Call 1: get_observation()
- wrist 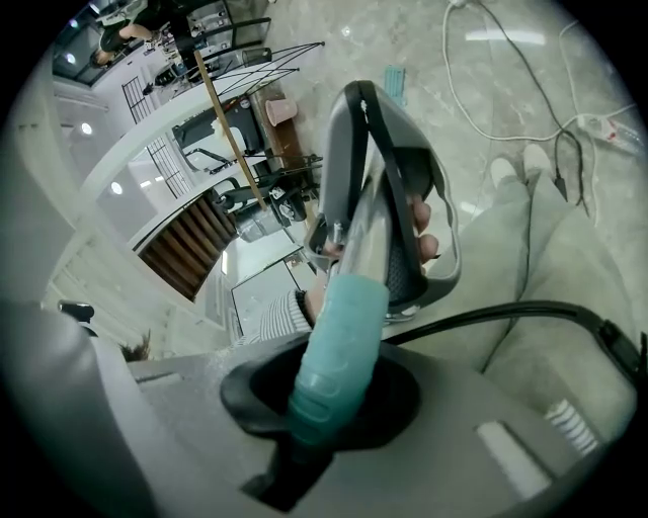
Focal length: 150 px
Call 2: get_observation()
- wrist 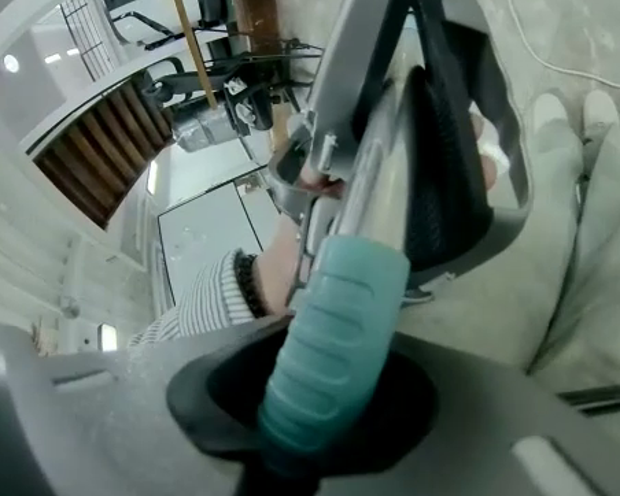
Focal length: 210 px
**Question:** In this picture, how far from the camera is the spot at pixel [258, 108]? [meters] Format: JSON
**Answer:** {"estimate_m": 1.31}

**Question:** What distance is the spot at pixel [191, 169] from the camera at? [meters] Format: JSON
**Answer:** {"estimate_m": 3.67}

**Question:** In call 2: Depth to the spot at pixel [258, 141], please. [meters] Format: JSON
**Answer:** {"estimate_m": 3.48}

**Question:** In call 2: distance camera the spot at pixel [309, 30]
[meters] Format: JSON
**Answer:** {"estimate_m": 0.92}

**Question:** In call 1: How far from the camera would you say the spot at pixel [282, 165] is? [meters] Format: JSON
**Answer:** {"estimate_m": 1.70}

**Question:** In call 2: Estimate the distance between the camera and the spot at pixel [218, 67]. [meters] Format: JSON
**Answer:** {"estimate_m": 0.99}

